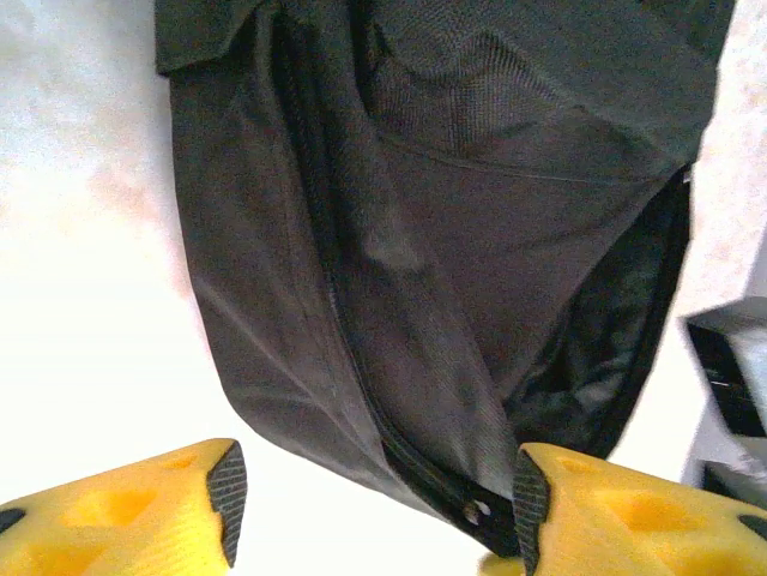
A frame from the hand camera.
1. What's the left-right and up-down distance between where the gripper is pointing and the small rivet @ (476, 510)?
Right: 3.2 cm; down: 6.0 cm.
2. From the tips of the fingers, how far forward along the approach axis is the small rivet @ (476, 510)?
3.8 cm.
